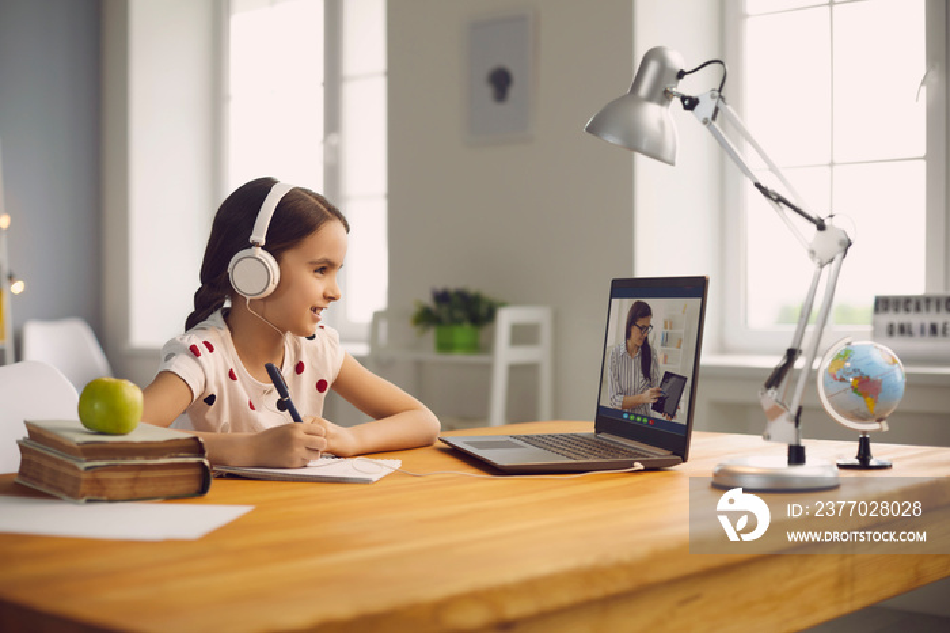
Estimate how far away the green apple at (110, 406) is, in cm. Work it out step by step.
Endpoints: (77, 406), (143, 406)
Real size ≈ 6.9 cm
Size in pixels = 143 - 77 = 66 px
Focal length ≈ 970 px
Depth = focal length × real size / size in pixels = 970 × 6.9 / 66 = 101.4 cm
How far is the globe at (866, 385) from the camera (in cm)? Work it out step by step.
Endpoints: (861, 340), (861, 431)
Real size ≈ 11.5 cm
Size in pixels = 431 - 340 = 91 px
Depth = focal length × real size / size in pixels = 970 × 11.5 / 91 = 122.6 cm
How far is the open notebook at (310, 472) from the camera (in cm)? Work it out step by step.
Endpoints: (213, 469), (397, 469)
Real size ≈ 22.5 cm
Size in pixels = 397 - 213 = 184 px
Depth = focal length × real size / size in pixels = 970 × 22.5 / 184 = 118.6 cm
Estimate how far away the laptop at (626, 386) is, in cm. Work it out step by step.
Endpoints: (440, 439), (691, 438)
Real size ≈ 33.4 cm
Size in pixels = √((691 - 440)² + (439 - 438)²) = 251 px
Depth = focal length × real size / size in pixels = 970 × 33.4 / 251 = 129.1 cm
